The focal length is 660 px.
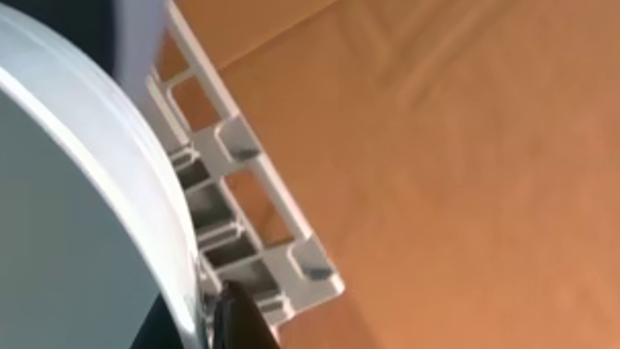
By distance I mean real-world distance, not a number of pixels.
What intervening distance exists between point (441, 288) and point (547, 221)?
11.5 cm

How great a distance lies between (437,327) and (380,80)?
0.24 metres

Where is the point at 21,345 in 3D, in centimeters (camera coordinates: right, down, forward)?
(-5.8, 3.5, 13.0)

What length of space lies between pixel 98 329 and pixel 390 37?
0.47 metres

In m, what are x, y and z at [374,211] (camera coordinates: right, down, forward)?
(0.055, 0.032, 0.630)

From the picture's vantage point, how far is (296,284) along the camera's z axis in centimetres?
46.8

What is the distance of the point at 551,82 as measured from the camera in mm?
530

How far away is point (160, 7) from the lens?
0.17 m

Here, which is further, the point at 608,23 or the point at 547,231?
the point at 547,231

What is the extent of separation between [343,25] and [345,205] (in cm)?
17.0

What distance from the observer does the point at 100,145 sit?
0.286ft

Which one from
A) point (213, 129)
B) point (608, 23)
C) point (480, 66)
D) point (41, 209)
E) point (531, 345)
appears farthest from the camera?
point (531, 345)

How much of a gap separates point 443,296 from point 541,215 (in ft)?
0.40

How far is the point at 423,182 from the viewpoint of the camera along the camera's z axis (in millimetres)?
601

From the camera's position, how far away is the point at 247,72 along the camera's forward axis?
0.61 m

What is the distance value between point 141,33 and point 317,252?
0.31m

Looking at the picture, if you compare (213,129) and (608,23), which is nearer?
(213,129)

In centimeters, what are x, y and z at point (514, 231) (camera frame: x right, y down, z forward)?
(16.4, 4.5, 59.3)

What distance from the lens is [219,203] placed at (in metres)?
0.47

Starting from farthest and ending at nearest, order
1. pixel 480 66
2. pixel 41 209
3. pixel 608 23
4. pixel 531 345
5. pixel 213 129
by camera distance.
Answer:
1. pixel 531 345
2. pixel 480 66
3. pixel 608 23
4. pixel 213 129
5. pixel 41 209

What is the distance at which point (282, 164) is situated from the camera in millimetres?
641

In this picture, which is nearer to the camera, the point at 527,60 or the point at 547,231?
the point at 527,60

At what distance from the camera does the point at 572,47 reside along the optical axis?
51.5 centimetres
